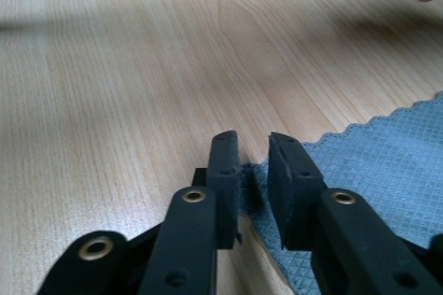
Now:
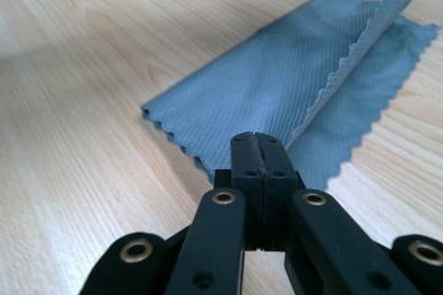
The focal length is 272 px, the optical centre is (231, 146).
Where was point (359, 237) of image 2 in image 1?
on the gripper
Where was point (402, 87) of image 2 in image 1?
out of view
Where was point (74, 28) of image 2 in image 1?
[197, 31]
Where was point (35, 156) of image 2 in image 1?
out of view
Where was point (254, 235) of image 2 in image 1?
on the gripper
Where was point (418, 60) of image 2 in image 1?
out of view
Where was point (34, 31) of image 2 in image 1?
[135, 22]
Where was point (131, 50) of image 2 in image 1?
[296, 112]
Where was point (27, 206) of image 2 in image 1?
out of view
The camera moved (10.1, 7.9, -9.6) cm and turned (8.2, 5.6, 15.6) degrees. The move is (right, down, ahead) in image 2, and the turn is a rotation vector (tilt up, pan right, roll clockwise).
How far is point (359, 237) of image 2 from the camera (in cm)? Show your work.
Same point in image 1: it moves with the camera, so can't triangulate
Depth by eye: about 5.5 cm
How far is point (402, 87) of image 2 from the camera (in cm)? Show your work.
Same point in image 1: out of view, so can't triangulate
Depth by eye: about 19.3 cm
